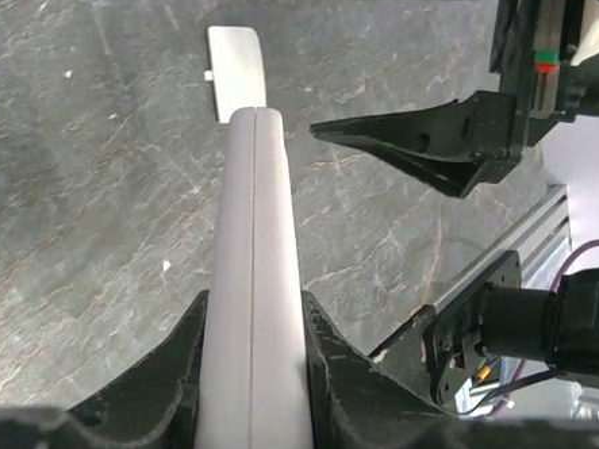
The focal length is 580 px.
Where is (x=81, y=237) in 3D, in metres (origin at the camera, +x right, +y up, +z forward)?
(-0.092, -0.005, 0.241)

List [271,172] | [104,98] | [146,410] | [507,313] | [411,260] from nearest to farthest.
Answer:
[146,410] < [271,172] < [104,98] < [411,260] < [507,313]

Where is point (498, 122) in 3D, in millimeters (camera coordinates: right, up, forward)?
(64, 33, 193)

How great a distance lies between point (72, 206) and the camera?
23.7cm

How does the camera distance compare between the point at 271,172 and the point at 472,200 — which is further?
the point at 472,200

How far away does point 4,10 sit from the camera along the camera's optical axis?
21.4 centimetres

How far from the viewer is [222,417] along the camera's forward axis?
3.04 inches

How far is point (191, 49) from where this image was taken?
0.29m

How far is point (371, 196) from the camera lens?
0.41 meters

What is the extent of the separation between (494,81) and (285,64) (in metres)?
0.32

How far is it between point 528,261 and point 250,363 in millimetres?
631

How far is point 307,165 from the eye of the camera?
35.8 centimetres

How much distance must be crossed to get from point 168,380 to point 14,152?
16.9 centimetres

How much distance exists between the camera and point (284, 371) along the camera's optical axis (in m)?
0.09

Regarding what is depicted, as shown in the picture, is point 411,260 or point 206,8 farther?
point 411,260

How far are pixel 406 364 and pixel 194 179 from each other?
24.7 cm

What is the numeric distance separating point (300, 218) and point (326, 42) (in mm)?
115

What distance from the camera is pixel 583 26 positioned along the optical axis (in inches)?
7.20

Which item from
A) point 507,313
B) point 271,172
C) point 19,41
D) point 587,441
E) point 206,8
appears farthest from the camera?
point 507,313

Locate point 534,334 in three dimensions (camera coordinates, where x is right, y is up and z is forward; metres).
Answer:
(0.196, -0.092, 0.497)

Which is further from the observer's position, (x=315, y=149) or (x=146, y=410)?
(x=315, y=149)

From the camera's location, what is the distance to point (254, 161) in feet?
0.46

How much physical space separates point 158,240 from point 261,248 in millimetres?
170
